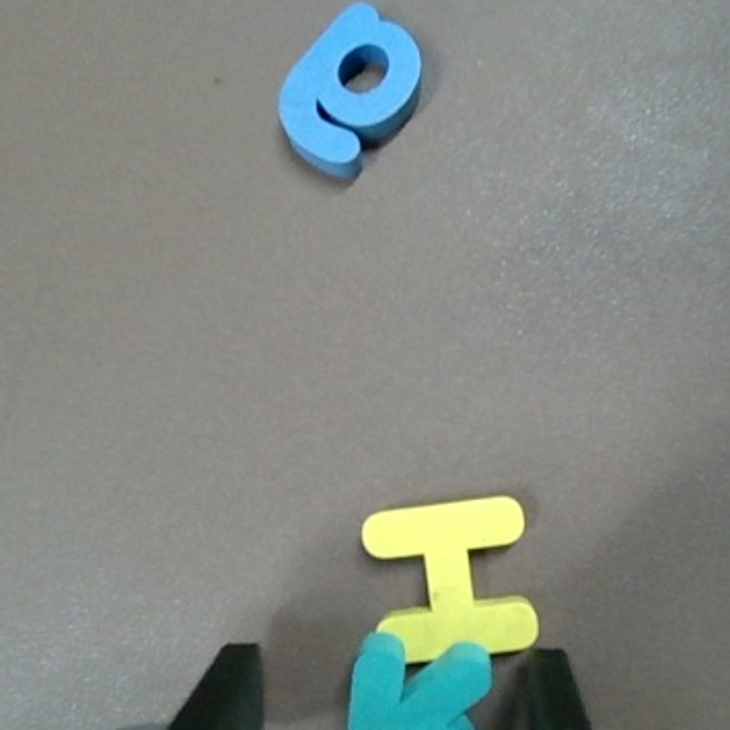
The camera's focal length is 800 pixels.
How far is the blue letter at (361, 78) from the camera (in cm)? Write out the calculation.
Real size ≈ 3.4 cm
Endpoints: (297, 151), (405, 30)
Size in the image = √((405 − 297)² + (151 − 30)²) = 162 px
Distance = focal length × real size / size in the image = 800 × 3.4 / 162 = 16.8 cm
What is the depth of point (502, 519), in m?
0.155
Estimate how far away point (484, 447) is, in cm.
16.3
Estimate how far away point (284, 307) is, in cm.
16.8
